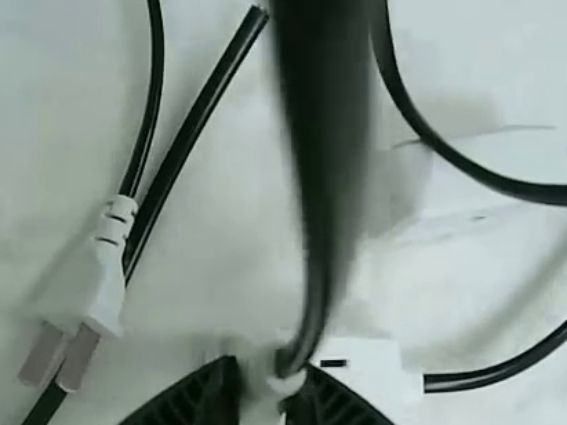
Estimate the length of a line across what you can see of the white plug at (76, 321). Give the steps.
Actual span ≈ 4.4 cm
Edges: (63, 387), (99, 215)
Apparent span = √((99 − 63)² + (387 − 215)²) = 176 px
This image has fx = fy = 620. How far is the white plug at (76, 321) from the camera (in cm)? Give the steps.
Distance = focal length × actual span / apparent span = 620 × 4.4 / 176 = 15.5 cm
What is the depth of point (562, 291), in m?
0.186
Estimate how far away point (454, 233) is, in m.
0.179
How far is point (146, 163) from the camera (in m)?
0.168
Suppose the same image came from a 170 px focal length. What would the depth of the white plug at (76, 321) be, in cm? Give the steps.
Distance = focal length × actual span / apparent span = 170 × 4.4 / 176 = 4.3 cm
